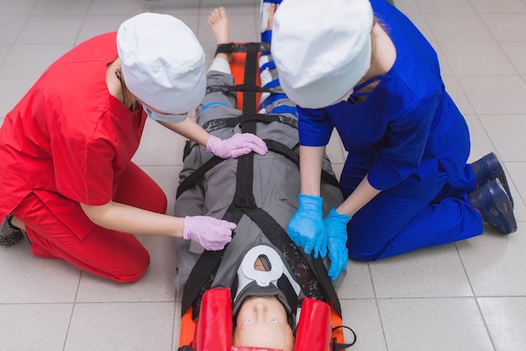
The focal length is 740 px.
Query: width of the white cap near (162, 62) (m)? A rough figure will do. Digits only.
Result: 0.2
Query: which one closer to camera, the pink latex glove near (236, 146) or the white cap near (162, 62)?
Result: white cap
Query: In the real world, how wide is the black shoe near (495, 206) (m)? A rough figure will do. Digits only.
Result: 0.1
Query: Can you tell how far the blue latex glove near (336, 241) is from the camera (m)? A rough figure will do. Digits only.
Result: 2.0
